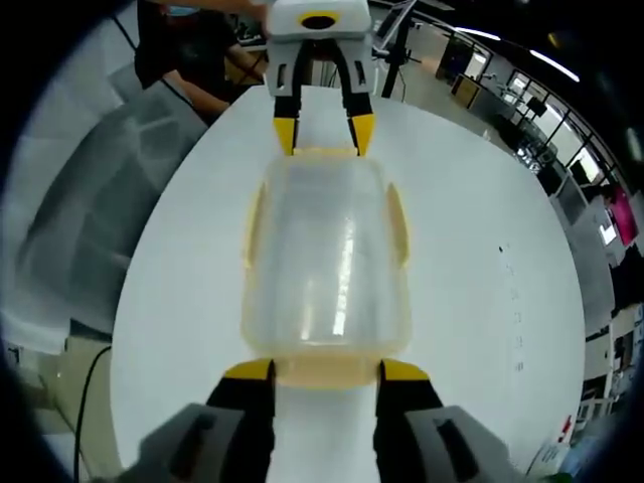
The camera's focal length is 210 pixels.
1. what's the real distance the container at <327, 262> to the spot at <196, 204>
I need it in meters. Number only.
0.20
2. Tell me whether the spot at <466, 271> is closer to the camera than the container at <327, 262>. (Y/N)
N
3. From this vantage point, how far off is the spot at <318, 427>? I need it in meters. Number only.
0.16
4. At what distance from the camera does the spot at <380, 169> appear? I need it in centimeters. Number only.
32
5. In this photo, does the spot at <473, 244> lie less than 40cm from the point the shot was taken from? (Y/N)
Y
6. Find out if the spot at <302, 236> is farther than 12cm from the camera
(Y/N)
Y
